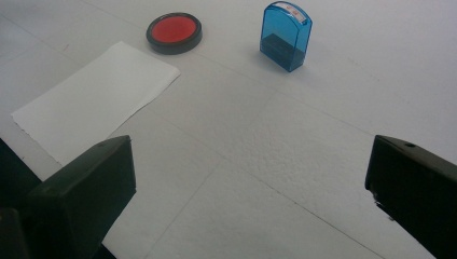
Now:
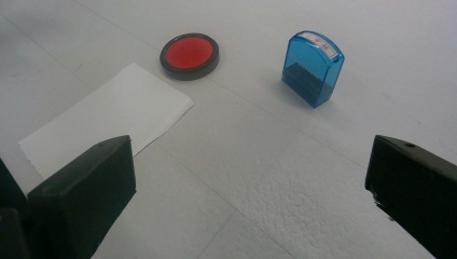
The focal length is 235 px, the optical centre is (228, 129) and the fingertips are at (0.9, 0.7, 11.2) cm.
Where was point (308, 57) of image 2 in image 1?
[281, 24]
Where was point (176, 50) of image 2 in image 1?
[161, 27]
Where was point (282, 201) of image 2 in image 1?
[264, 147]
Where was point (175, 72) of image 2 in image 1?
[161, 47]
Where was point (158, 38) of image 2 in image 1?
[143, 19]
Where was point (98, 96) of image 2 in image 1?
[87, 71]
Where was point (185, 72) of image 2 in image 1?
[171, 46]
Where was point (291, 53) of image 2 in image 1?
[267, 22]
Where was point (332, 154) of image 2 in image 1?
[306, 108]
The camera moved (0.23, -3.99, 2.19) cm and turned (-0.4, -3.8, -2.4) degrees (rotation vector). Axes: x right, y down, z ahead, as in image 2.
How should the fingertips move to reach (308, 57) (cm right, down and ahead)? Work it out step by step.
Same point in image 1: (281, 24)
Lens distortion: small
Without the rotation = (281, 24) rotated by (0.4, 3.8, 2.4) degrees = (302, 23)
Parallax in y = 23 - 57 = -34 px
Pixels from centre = 23 - 129 = -106 px
Depth = (focal length · move down - pixels from centre · move ahead) / parallax = (235 · (-3.99) - (-106) · 2.19) / (-34) = (-937.65 - (-232.14)) / (-34) = -705.51 / (-34) = 20.8 cm
Right of the camera = (x - centre x) · depth / focal length = (308 - 228) · 20.8 / 235 = 7.1 cm
Down from the camera = (y - centre y) · depth / focal length = (57 - 129) · 20.8 / 235 = -6.4 cm
Offset = (right, down, depth) - fingertips = (7.1, -6.4, 20.8) - (0.9, 0.7, 11.2) = (6.2, -7.1, 9.6) cm
Between the fingers? no
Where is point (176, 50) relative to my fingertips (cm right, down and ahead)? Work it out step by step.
Same point in image 1: (161, 27)
Lens distortion: small
Without the rotation = (161, 27) rotated by (0.4, 3.8, 2.4) degrees = (182, 24)
Parallax in y = 24 - 50 = -26 px
Pixels from centre = 24 - 129 = -105 px
Depth = (focal length · move down - pixels from centre · move ahead) / parallax = (235 · (-3.99) - (-105) · 2.19) / (-26) = (-937.65 - (-229.95)) / (-26) = -707.7 / (-26) = 27.2 cm
Right of the camera = (x - centre x) · depth / focal length = (176 - 228) · 27.2 / 235 = -6.0 cm
Down from the camera = (y - centre y) · depth / focal length = (50 - 129) · 27.2 / 235 = -9.1 cm
Offset = (right, down, depth) - fingertips = (-6.0, -9.1, 27.2) - (0.9, 0.7, 11.2) = (-6.9, -9.8, 16.0) cm
Between the fingers? no
